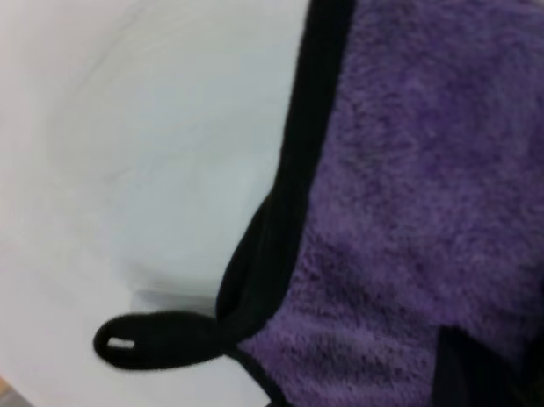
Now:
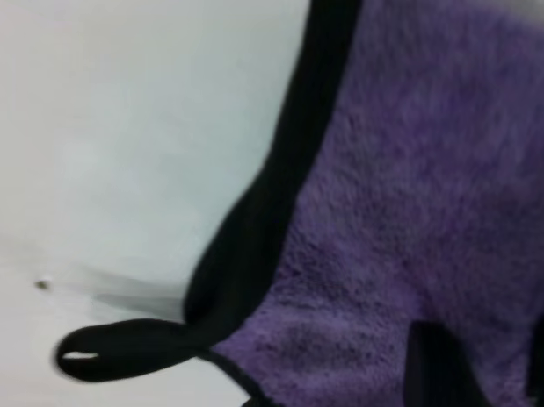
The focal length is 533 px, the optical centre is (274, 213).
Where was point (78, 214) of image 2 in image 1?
out of view
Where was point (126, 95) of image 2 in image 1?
out of view
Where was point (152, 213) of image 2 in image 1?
out of view
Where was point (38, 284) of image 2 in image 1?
out of view
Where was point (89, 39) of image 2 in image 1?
out of view
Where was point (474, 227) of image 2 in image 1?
moved
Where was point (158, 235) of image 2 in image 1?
out of view
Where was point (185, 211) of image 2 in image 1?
out of view
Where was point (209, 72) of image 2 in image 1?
out of view
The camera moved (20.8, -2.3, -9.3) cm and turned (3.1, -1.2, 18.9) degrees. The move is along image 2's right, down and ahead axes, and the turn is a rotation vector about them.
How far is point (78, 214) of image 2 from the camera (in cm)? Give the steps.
In image 1: out of view, so can't triangulate
Depth ~ 16.5 cm
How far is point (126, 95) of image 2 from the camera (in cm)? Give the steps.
In image 1: out of view, so can't triangulate
Depth ~ 13.6 cm
